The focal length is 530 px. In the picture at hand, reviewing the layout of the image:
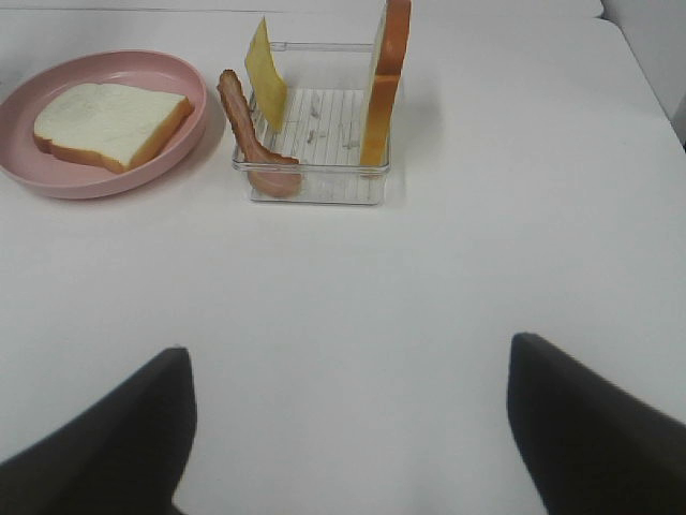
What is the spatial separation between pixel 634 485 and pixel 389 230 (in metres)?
0.386

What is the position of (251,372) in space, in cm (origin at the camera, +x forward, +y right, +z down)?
(37.6, -6.4, 9.5)

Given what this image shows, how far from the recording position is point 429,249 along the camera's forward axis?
17.44 inches

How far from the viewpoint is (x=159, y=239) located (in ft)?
1.497

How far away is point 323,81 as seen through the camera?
583 mm

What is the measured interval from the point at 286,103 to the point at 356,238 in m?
0.199

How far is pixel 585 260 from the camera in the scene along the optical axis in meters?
0.433

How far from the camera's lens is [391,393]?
36.4 cm

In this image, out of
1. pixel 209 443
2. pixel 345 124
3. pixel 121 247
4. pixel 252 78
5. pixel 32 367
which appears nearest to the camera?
pixel 209 443

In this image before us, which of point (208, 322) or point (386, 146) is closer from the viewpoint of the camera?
point (208, 322)

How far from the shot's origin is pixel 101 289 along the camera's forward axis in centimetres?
42.4

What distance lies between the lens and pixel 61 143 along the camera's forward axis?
0.495 meters

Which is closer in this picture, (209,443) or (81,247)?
(209,443)

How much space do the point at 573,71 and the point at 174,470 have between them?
0.616m

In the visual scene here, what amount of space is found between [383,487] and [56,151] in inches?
16.12

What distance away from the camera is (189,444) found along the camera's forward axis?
0.116 metres

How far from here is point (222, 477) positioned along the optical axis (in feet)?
1.091

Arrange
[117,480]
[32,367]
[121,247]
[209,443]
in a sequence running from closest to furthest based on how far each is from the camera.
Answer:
[117,480] → [209,443] → [32,367] → [121,247]

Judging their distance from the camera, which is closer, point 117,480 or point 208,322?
point 117,480

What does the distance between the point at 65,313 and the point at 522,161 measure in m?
0.413

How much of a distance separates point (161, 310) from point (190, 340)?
37 millimetres

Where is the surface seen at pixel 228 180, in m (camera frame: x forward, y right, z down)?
(0.500, -0.106, -0.053)

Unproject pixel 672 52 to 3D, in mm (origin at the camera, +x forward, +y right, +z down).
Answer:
(540, 329, -185)
